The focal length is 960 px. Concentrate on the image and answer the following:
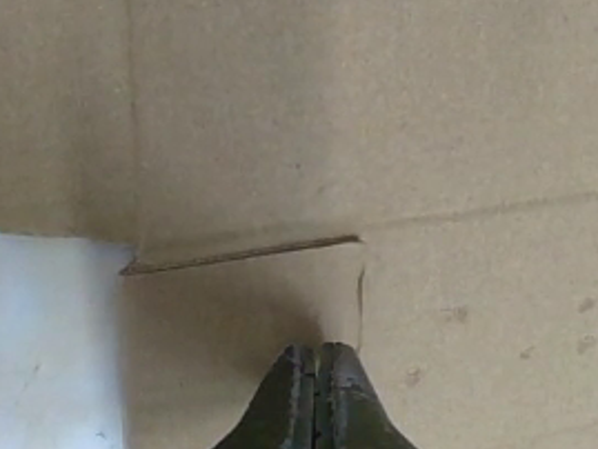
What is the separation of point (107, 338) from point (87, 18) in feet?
0.154

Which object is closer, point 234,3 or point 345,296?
point 234,3

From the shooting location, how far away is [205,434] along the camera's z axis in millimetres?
153

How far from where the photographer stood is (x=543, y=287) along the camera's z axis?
0.547 feet

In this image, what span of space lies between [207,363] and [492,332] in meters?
0.051

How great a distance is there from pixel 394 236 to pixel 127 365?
4.5 cm

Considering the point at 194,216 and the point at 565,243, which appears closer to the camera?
the point at 194,216

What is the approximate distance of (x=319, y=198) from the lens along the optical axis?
5.65 inches

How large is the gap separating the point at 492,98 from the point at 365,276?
0.034m

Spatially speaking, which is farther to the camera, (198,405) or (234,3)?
(198,405)

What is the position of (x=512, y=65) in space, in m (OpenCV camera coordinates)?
(0.033, -0.024, 0.147)

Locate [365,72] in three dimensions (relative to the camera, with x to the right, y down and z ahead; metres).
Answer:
(0.010, -0.022, 0.138)

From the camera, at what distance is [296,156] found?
0.140 metres

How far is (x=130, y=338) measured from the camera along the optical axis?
14.1cm

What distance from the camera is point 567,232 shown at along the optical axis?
0.164 metres

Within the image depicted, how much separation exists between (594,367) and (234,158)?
8.6 cm

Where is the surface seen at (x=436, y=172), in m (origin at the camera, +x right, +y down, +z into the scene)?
(0.021, -0.008, 0.150)

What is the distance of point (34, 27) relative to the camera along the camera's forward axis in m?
0.119

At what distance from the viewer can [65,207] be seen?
130mm

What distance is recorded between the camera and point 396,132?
5.67 inches

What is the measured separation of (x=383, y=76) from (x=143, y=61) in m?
0.035
